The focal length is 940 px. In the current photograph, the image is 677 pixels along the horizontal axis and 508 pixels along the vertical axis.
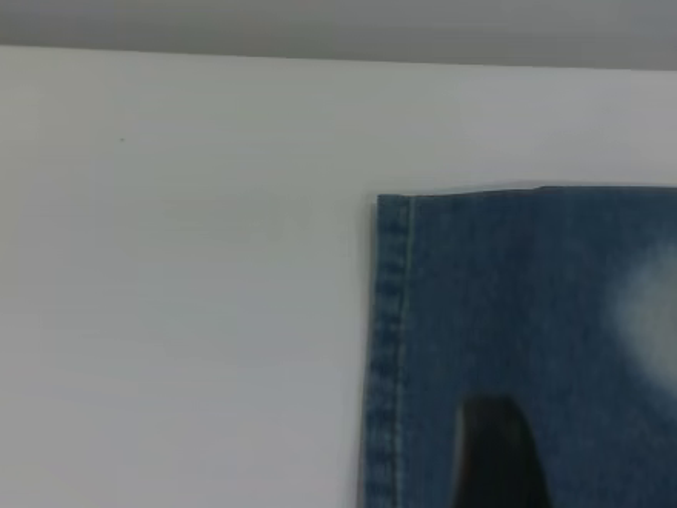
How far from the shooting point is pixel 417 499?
0.422m

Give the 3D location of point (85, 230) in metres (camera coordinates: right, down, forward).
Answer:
(-0.125, -0.012, 0.467)

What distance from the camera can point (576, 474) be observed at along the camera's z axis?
1.404 feet

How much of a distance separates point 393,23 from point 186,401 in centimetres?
27.4

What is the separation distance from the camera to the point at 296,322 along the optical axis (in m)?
0.457

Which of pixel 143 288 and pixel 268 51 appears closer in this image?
pixel 143 288

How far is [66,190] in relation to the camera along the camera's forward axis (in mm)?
475

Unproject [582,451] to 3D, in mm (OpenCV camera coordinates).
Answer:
(112, 91, 433)

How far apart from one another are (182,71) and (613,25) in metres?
0.270

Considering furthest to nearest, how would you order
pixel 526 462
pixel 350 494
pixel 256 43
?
1. pixel 256 43
2. pixel 350 494
3. pixel 526 462

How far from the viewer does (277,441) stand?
1.409 feet

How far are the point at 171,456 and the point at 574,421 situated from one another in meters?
0.186

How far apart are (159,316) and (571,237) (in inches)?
8.32

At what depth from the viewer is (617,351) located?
1.505 ft

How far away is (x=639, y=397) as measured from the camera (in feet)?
1.470

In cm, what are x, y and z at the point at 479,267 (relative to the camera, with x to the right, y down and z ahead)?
(7.1, 0.7, 47.5)

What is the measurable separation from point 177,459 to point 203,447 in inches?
0.49

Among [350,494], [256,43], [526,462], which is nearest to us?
[526,462]

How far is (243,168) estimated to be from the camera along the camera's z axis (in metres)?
0.493

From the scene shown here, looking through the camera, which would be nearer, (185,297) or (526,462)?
(526,462)

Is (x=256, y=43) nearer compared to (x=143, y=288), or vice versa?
(x=143, y=288)

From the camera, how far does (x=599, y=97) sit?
0.542 m

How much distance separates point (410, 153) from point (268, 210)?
0.085 meters
